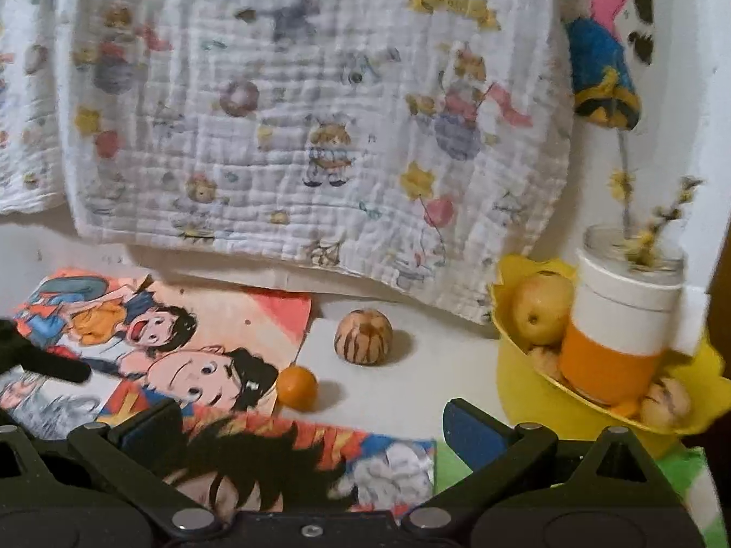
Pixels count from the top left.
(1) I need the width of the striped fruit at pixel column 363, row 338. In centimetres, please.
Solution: 4.9 centimetres
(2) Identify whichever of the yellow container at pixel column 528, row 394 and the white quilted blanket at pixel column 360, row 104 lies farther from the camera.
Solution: the white quilted blanket
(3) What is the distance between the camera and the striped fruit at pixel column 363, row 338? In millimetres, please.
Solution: 342 millimetres
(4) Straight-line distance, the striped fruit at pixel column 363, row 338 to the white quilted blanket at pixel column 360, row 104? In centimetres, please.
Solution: 19.3 centimetres
